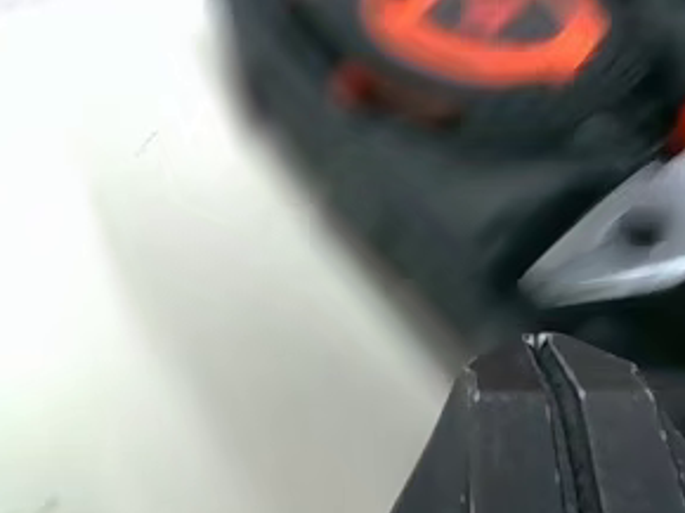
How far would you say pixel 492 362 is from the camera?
81mm

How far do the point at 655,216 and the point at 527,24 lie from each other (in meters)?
0.050

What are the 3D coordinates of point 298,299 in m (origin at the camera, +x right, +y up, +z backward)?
(-0.007, -0.007, -0.158)

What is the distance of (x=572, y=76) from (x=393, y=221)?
46mm

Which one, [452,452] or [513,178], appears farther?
[513,178]

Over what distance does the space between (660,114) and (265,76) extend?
0.069 meters

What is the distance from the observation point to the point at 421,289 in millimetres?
136

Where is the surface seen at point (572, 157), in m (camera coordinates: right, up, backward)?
(0.038, 0.016, -0.153)

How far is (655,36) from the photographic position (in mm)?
166

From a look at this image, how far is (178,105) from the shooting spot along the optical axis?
0.190 m

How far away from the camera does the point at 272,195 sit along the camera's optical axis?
176 millimetres

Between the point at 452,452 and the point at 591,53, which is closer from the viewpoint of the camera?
the point at 452,452

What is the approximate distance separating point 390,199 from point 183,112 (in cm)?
6.3

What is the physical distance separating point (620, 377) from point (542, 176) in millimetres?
75

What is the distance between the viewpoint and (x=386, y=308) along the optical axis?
0.158 meters

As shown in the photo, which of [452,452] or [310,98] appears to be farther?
[310,98]

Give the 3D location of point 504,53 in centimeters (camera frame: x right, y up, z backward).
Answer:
(2.8, 3.5, -16.4)

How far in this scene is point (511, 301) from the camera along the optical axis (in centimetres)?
13.1

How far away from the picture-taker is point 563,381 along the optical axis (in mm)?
77

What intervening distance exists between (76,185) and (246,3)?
0.144 feet

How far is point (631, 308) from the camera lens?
134mm
